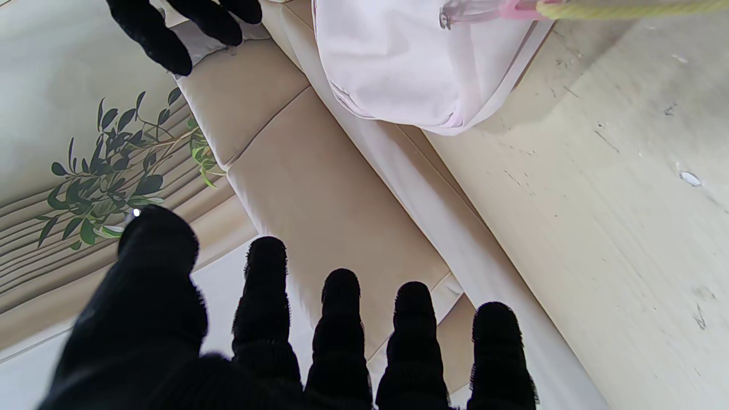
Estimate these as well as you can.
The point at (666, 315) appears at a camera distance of 21.1 cm.
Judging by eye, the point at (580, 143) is 20.6 cm from the camera.
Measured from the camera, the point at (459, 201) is 44.9 cm away.
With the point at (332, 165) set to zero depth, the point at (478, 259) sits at -8.2 cm.
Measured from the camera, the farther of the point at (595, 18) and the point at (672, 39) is the point at (595, 18).
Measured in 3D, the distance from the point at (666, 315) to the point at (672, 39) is 18.7 cm.
